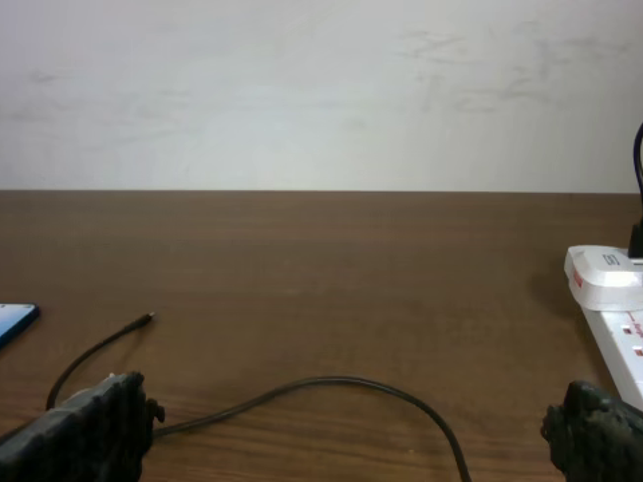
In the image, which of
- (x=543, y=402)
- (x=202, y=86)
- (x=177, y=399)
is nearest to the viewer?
(x=543, y=402)

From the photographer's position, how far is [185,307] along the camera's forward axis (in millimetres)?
427

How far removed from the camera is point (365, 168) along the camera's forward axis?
61.7cm

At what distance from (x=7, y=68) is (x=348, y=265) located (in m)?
0.582

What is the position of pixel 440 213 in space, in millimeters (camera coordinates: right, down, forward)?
(154, -35, 551)

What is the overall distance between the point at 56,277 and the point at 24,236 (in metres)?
0.148

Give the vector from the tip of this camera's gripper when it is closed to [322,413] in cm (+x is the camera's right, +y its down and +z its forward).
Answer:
(-0.7, 8.5, 20.7)

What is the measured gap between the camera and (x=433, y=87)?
54.4 centimetres

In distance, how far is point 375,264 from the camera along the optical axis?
0.459 meters

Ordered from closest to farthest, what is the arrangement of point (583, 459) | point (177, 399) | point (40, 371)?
point (583, 459) < point (177, 399) < point (40, 371)

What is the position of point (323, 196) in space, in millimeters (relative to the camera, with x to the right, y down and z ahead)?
(4, -65, 631)

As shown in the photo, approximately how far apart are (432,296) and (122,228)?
0.422m

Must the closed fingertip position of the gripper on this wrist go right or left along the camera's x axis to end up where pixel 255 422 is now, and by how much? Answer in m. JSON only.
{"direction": "left", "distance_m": 0.052}

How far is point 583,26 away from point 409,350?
0.429 m

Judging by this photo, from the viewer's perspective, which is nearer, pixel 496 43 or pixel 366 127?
pixel 496 43

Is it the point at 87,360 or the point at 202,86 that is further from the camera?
the point at 202,86

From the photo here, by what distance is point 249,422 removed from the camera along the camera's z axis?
11.84 inches

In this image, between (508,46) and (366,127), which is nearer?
(508,46)

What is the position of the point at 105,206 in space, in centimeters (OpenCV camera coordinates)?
(-31.9, -5.1, 67.1)

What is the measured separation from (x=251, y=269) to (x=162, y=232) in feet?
0.550

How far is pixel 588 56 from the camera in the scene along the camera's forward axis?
1.601ft

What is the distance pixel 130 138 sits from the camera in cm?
66.9

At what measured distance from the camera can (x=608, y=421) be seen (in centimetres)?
7.3

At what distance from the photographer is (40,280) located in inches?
19.58

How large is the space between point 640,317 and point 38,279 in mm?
584

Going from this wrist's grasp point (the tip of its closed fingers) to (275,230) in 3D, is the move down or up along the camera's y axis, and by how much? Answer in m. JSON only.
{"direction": "up", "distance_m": 0.047}

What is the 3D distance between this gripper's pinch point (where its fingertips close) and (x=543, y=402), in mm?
252
